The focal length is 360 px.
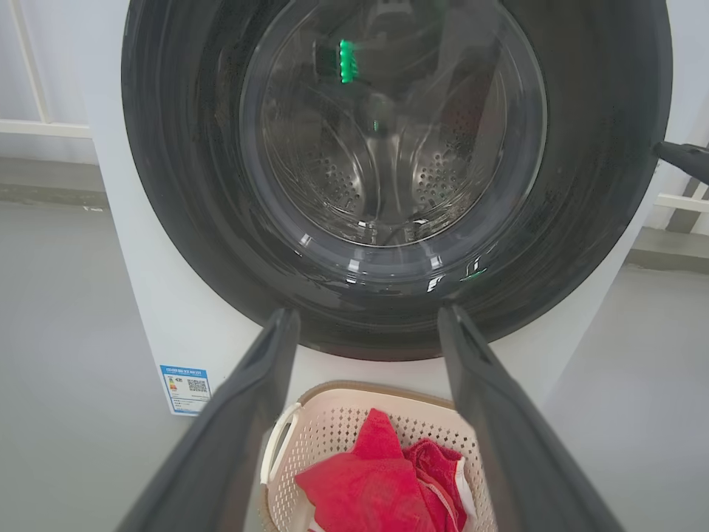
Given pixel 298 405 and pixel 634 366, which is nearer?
pixel 298 405

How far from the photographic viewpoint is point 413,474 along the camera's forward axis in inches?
16.27

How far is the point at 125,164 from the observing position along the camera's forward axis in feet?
1.220

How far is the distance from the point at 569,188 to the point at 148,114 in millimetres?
382

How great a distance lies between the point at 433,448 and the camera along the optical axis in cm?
48.6

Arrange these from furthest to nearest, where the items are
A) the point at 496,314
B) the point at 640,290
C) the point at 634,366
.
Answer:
the point at 640,290 > the point at 634,366 > the point at 496,314

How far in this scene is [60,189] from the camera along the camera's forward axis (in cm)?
114.0

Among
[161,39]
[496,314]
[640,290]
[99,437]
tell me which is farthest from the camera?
[640,290]

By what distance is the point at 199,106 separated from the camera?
12.70 inches

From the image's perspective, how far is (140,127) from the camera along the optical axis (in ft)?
1.012

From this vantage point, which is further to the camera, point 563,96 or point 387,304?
point 387,304

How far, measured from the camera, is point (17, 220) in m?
1.125

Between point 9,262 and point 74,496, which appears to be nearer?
point 74,496

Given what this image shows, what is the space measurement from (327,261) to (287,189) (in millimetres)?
96

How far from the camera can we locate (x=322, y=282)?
423mm

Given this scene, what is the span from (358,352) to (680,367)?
0.831m

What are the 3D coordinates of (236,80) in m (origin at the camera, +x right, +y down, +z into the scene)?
(-0.106, -0.168, 0.321)

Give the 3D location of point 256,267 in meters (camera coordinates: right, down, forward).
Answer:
(-0.106, 0.001, 0.397)

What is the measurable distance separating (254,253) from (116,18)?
24.0cm

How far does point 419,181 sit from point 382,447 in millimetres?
352

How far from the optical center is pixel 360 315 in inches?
16.59

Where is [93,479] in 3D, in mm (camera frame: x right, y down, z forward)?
(-365, 299, 505)

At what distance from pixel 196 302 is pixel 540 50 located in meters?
0.452
